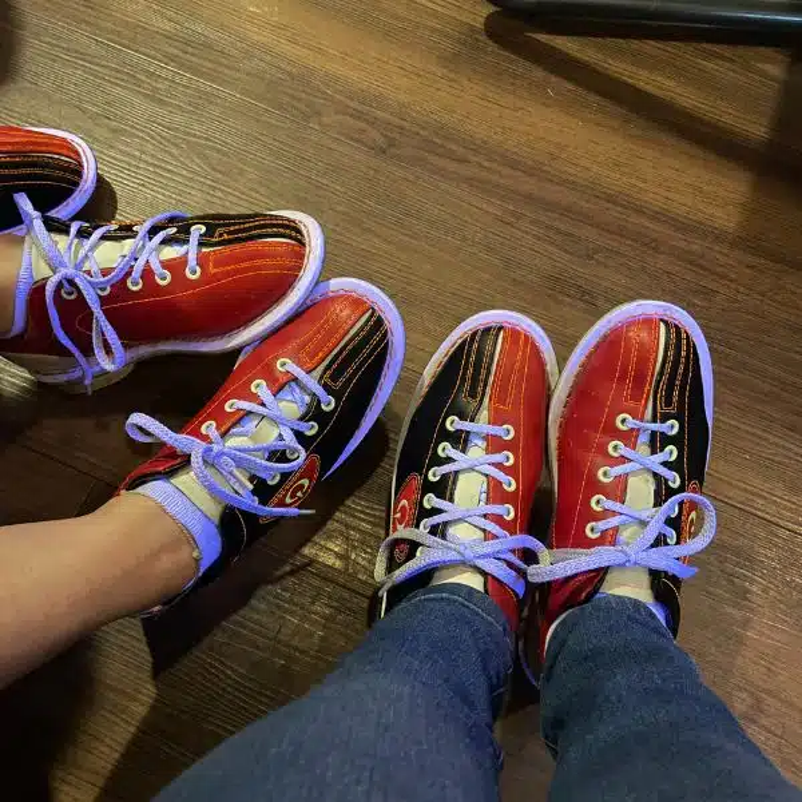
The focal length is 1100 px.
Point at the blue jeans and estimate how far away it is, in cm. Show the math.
Location: (457, 702)
Edges: (158, 798), (725, 707)
Size in pixels = sqrt((725 - 158)**2 + (798 - 707)**2) = 574 px
Actual size ~ 29.6 cm
Distance from the camera = focal length * actual size / size in pixels = 1100 * 29.6 / 574 = 56.7 cm
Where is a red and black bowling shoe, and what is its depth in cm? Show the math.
Location: (627, 464)
Edges: (542, 656), (654, 301)
Size in pixels = sqrt((654 - 542)**2 + (656 - 301)**2) = 372 px
Actual size ~ 24.9 cm
Distance from the camera = focal length * actual size / size in pixels = 1100 * 24.9 / 372 = 73.6 cm
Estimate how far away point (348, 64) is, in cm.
79.8
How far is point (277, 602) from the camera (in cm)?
75.6
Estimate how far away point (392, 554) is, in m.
0.72
